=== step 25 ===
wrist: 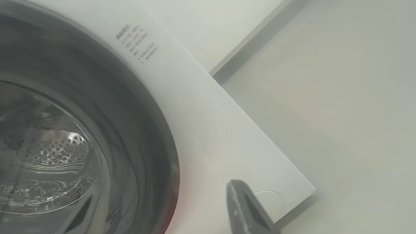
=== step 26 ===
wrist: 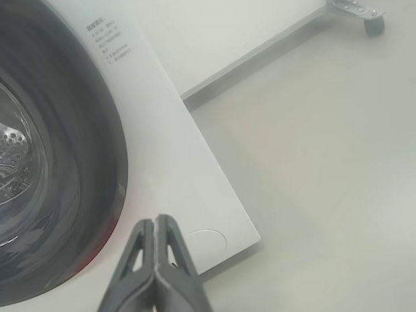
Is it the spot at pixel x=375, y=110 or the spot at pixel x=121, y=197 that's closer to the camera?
the spot at pixel x=121, y=197

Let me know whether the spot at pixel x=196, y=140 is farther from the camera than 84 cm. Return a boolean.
false

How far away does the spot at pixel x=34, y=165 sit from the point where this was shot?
roughly 40.9 cm

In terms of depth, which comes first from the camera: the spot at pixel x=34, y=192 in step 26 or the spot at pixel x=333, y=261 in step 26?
the spot at pixel x=34, y=192 in step 26

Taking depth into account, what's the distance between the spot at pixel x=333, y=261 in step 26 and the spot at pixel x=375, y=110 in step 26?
roughly 35.4 cm

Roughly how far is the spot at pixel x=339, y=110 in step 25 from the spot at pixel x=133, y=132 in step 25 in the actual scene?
roughly 49.6 cm

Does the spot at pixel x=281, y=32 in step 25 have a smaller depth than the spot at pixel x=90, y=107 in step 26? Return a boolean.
false

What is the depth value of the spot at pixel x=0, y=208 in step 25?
roughly 40.7 cm

